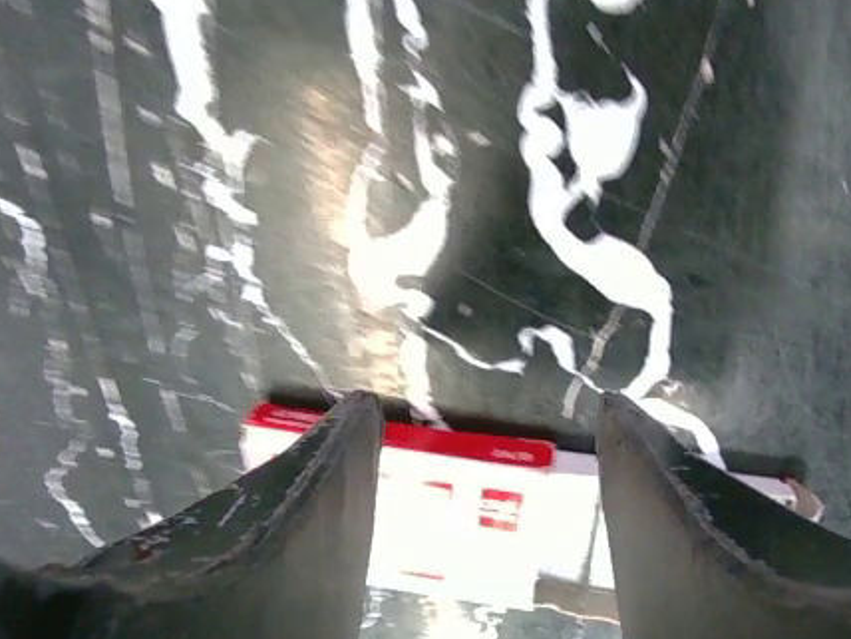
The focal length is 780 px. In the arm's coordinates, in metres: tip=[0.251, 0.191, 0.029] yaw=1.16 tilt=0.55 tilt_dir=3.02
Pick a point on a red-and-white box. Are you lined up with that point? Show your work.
Red-and-white box: pixel (494, 498)
Going straight down, the gripper lands at: (509, 373)
Error right in the picture ~ -0.001 m
Error up in the picture ~ -0.025 m
Picture right, in the arm's axes = (cos(yaw), sin(yaw)) = (cos(1.16), sin(1.16)) = (0.399, 0.917)
Picture up, in the arm's axes = (-sin(yaw), cos(yaw)) = (-0.917, 0.399)
Move = error right * picture right + error up * picture up = -0.001 * (0.399, 0.917) + (-0.025) * (-0.917, 0.399) = (0.023, -0.011) m
Goal = tip + move = (0.251, 0.191) + (0.023, -0.011) = (0.274, 0.180) m
Length of the move = sqrt(0.023**2 + (-0.011)**2) = 0.025 m
Lined up (within 0.02 m)? 0.025 >= 0.02, so no
